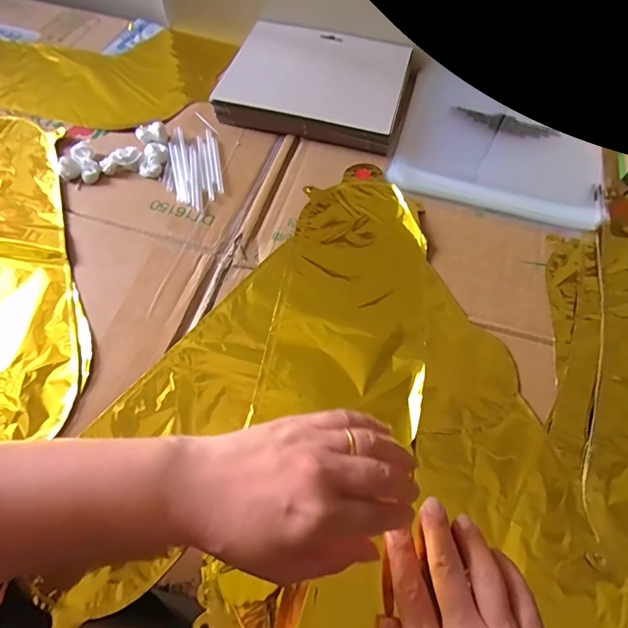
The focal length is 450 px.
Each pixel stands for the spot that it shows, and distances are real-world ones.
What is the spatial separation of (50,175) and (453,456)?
17.57 inches

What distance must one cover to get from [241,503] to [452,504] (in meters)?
0.163

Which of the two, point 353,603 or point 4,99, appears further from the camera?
point 4,99

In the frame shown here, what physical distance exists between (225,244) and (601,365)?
13.19 inches

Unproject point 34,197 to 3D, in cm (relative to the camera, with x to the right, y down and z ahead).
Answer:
(-26.1, -10.8, 42.1)

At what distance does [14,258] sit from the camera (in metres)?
0.386

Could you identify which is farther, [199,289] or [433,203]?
[433,203]

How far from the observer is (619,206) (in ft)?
1.497

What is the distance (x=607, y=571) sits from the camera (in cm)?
29.1

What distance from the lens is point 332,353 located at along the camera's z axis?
1.184 feet

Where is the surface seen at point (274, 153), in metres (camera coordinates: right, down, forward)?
(-0.043, -0.174, 0.489)

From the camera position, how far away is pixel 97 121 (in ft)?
1.668

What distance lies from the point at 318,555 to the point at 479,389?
0.185 m

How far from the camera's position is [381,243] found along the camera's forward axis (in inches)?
16.59

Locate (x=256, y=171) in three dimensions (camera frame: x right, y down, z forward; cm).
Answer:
(-6.0, -14.9, 47.2)

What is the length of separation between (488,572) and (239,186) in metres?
0.382

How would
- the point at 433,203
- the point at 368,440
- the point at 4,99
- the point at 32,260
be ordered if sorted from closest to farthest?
the point at 368,440 → the point at 32,260 → the point at 433,203 → the point at 4,99

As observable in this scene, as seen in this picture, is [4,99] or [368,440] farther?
[4,99]

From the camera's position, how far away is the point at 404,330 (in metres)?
0.368

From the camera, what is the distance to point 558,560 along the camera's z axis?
0.962 feet

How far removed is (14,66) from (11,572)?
1.893 feet

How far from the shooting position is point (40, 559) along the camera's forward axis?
227mm

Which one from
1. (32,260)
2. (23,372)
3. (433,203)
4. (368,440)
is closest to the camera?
(368,440)
